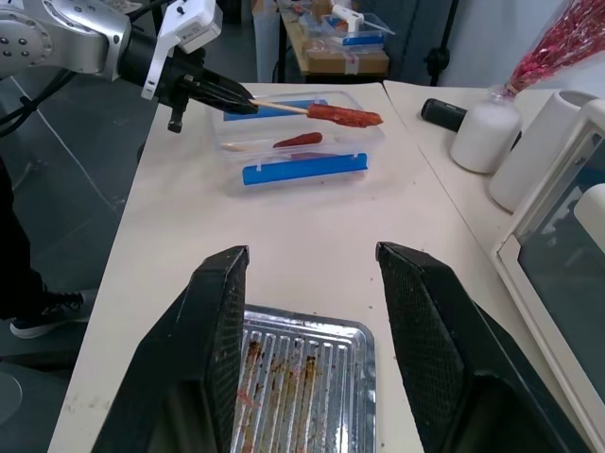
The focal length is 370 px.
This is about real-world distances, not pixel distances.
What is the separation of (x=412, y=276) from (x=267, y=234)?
0.34 metres

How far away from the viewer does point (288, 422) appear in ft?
0.90

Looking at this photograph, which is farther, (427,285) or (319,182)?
(319,182)

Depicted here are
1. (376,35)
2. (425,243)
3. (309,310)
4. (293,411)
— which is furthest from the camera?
(376,35)

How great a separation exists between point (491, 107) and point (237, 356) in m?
0.54

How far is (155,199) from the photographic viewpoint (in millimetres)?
440

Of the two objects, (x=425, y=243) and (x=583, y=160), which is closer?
(x=583, y=160)

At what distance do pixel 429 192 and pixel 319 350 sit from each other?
0.941 ft

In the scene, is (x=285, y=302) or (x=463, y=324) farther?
(x=285, y=302)

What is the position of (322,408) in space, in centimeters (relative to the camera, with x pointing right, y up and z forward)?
(2.0, -13.9, 28.2)

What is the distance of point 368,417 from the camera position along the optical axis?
275 millimetres

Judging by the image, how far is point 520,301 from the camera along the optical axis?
340 millimetres

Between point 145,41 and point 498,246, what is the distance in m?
0.39

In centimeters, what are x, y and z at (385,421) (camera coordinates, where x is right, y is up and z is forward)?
(6.8, -14.9, 28.2)

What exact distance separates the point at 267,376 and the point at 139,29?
1.106ft

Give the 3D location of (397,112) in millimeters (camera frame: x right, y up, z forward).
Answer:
(179, 200, 658)

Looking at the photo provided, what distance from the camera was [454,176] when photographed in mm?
533

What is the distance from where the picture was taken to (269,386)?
0.29 meters

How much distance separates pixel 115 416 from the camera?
0.05 meters

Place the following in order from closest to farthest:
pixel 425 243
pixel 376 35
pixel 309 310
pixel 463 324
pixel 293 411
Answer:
pixel 463 324 → pixel 293 411 → pixel 309 310 → pixel 425 243 → pixel 376 35

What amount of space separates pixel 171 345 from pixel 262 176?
37.0 centimetres

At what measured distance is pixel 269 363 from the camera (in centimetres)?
30.3

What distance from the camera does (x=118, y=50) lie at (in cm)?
33.1
